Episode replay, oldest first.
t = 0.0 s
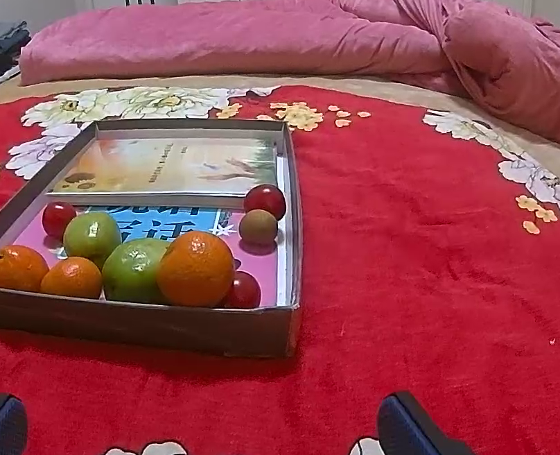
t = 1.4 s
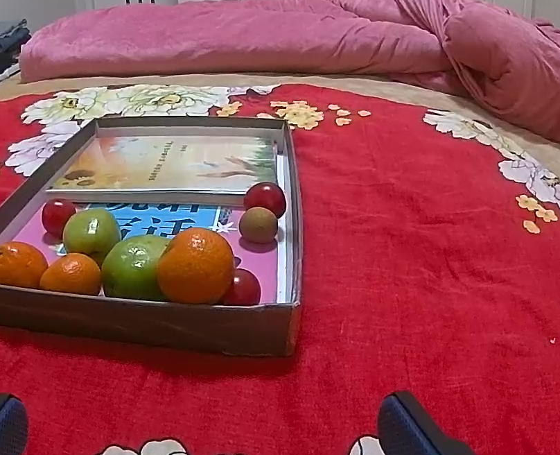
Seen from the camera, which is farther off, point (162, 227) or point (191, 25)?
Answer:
point (191, 25)
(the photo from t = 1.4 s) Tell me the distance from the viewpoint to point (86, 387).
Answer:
roughly 19.5 cm
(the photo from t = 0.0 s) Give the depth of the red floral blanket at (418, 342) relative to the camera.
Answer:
roughly 23.3 cm
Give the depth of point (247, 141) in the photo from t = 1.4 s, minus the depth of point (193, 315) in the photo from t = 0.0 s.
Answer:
24.9 cm
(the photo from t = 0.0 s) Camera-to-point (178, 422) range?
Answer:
roughly 18.7 cm
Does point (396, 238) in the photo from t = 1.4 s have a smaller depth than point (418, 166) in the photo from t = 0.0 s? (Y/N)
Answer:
Y
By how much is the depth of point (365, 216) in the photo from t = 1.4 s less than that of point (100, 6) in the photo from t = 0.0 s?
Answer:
265.6 cm
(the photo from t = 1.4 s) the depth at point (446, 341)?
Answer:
roughly 23.2 cm
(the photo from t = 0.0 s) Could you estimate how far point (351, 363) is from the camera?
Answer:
roughly 21.9 cm
